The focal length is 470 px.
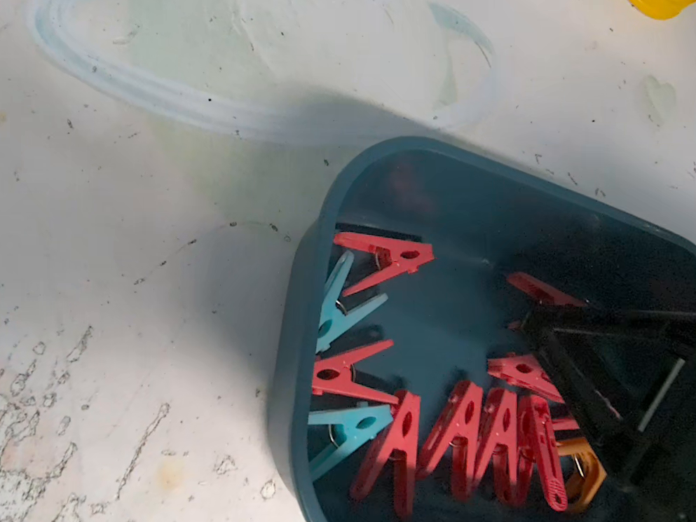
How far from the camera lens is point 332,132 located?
263 millimetres

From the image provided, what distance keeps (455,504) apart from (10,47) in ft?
0.971

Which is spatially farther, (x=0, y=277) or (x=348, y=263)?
(x=348, y=263)

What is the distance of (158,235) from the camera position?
0.209m

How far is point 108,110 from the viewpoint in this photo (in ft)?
0.685

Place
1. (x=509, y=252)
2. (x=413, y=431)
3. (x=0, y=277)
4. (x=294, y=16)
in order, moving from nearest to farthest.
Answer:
(x=0, y=277) → (x=413, y=431) → (x=294, y=16) → (x=509, y=252)

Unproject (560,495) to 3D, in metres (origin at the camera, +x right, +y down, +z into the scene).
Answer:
(0.104, 0.111, 0.253)

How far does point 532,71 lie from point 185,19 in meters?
0.234

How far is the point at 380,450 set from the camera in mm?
228

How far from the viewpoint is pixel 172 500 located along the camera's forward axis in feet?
0.632

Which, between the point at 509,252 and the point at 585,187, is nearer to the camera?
the point at 509,252

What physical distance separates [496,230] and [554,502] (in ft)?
0.430

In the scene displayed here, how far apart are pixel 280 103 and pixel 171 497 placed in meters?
0.188

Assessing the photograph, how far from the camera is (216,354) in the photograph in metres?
0.212

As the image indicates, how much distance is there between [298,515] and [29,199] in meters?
0.181

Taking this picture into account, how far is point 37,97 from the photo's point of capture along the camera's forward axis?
19.5 centimetres

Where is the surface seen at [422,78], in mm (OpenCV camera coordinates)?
(43, -103, 300)

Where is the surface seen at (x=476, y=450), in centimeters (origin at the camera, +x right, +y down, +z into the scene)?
(6.3, 9.2, 25.2)

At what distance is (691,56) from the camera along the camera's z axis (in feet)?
1.426

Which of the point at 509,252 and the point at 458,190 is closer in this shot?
the point at 458,190

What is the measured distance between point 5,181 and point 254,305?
121 millimetres

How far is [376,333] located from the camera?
0.817ft

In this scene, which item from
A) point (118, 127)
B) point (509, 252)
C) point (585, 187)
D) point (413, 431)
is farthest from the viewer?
point (585, 187)
